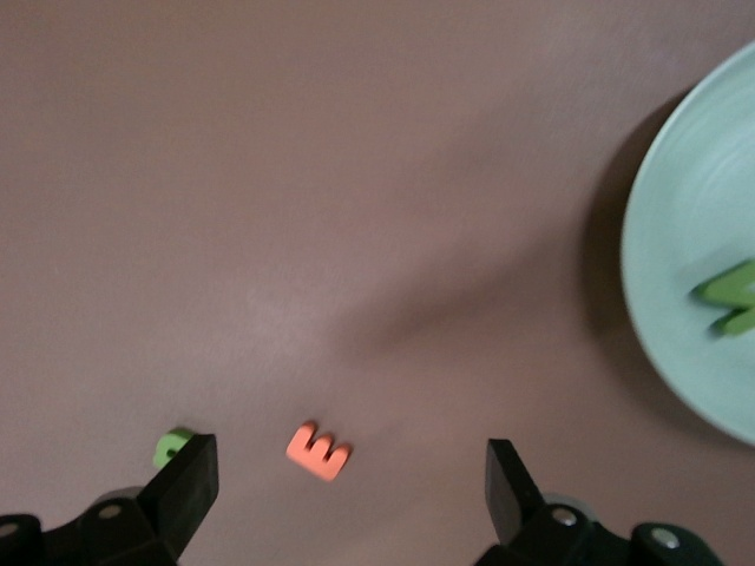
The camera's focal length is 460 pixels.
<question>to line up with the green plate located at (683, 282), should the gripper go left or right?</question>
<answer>right</answer>
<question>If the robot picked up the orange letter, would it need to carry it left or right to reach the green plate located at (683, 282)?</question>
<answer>right</answer>
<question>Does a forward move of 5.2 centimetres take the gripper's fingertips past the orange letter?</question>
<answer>No</answer>
